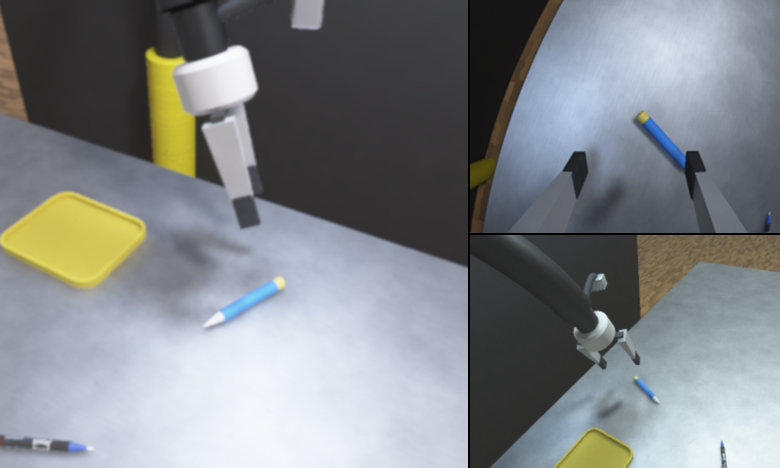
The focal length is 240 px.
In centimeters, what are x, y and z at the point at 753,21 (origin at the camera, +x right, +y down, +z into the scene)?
(18.5, -14.0, 28.8)

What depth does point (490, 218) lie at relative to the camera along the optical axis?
22.5cm

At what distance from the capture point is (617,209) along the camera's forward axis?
9.83 inches

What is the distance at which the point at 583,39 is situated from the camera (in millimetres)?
249

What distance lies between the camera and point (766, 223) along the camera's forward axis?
0.280m

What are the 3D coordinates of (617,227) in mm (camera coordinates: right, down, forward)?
(-10, 127, 249)

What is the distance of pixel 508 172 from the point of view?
231 millimetres

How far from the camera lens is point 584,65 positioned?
248mm

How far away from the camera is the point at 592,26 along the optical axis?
0.250 metres

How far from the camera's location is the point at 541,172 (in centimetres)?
23.8

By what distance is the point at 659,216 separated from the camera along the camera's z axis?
0.257 m
